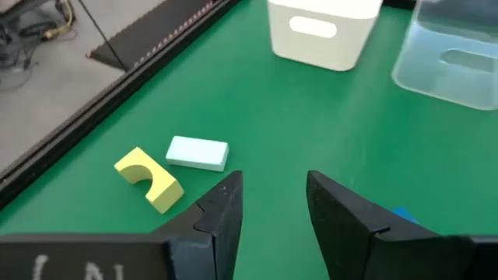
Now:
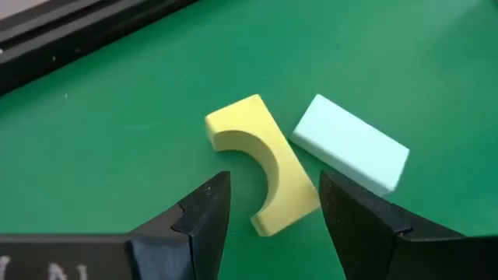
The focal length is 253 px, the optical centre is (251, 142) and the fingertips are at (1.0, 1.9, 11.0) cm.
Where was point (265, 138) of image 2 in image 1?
[144, 163]
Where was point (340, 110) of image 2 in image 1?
[188, 138]
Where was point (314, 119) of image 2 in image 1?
[175, 147]
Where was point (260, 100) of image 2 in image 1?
[139, 148]
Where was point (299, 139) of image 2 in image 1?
[172, 160]
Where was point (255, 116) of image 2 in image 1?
[138, 156]
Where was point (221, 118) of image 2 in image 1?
[121, 163]
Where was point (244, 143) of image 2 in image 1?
[143, 173]
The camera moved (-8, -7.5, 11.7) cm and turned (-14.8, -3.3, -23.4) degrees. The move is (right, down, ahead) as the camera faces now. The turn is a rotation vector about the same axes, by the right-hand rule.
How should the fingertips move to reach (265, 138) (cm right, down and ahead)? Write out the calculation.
Match in image 1: (144, 163)
Lens distortion: small
Without the rotation = (144, 163) rotated by (14.8, 3.3, 23.4) degrees = (171, 57)
Shift in x = 171 − 265 = -94 px
Pixels from centre = 171 − 251 = -80 px
Depth = (focal length × move right − pixels from centre × move ahead) / shift = (253 × (-8) − (-80) × 11.7) / (-94) = (-2024 − (-936)) / (-94) = -1088 / (-94) = 11.6 cm
Right of the camera = (x − centre x) × depth / focal length = (265 − 251) × 11.6 / 253 = 0.6 cm
Down from the camera = (y − centre y) × depth / focal length = (138 − 142) × 11.6 / 253 = -0.2 cm
Offset = (right, down, depth) − fingertips = (0.6, -0.2, 11.6) − (1.0, 1.9, 11.0) = (-0.4, -2.1, 0.6) cm
Would closing now pinch that exact spot? maybe
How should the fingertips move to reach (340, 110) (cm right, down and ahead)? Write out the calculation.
Match in image 1: (188, 138)
Lens distortion: small
Without the rotation = (188, 138) rotated by (14.8, 3.3, 23.4) degrees = (221, 50)
Shift in x = 221 − 340 = -119 px
Pixels from centre = 221 − 251 = -30 px
Depth = (focal length × move right − pixels from centre × move ahead) / shift = (253 × (-8) − (-30) × 11.7) / (-119) = (-2024 − (-351)) / (-119) = -1673 / (-119) = 14.1 cm
Right of the camera = (x − centre x) × depth / focal length = (340 − 251) × 14.1 / 253 = 5.0 cm
Down from the camera = (y − centre y) × depth / focal length = (110 − 142) × 14.1 / 253 = -1.8 cm
Offset = (right, down, depth) − fingertips = (5.0, -1.8, 14.1) − (1.0, 1.9, 11.0) = (4.0, -3.7, 3.1) cm
Would closing now pinch that exact spot? no
